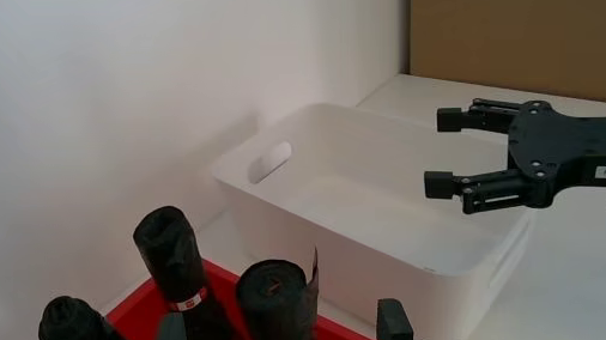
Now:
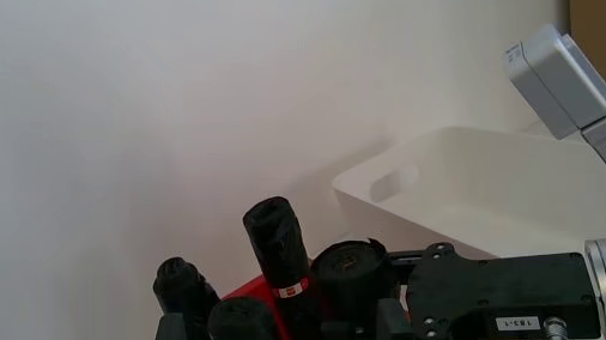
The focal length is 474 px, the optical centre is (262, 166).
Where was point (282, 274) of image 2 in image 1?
[180, 289]
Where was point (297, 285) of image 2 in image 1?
[196, 296]
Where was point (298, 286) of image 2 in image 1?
[197, 297]
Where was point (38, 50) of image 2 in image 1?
out of view
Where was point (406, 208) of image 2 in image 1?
[279, 185]
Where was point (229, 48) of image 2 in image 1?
[88, 25]
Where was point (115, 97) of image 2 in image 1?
out of view
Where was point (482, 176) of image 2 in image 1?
[347, 151]
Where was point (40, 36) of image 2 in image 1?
out of view
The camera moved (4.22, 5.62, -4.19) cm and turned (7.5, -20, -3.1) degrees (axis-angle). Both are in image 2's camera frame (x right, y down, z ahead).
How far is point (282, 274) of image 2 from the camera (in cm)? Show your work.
In image 1: (180, 289)
Lens distortion: small
Corrected for the turn = (180, 289) rotated by (-7.5, 20, 3.1) degrees = (339, 358)
Shift in y = 358 - 274 = 84 px
Pixels from centre = 358 - 166 = 192 px
Depth = (focal length * move down - pixels from centre * move ahead) / shift = (474 * 5.62 - 192 * (-4.19)) / 84 = (2663.88 - (-804.48)) / 84 = 3468.36 / 84 = 41.3 cm
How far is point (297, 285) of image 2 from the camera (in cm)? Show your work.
In image 1: (196, 296)
Lens distortion: small
Corrected for the turn = (196, 296) rotated by (-7.5, 20, 3.1) degrees = (355, 369)
Shift in y = 369 - 285 = 84 px
Pixels from centre = 369 - 166 = 203 px
Depth = (focal length * move down - pixels from centre * move ahead) / shift = (474 * 5.62 - 203 * (-4.19)) / 84 = (2663.88 - (-850.57)) / 84 = 3514.45 / 84 = 41.8 cm
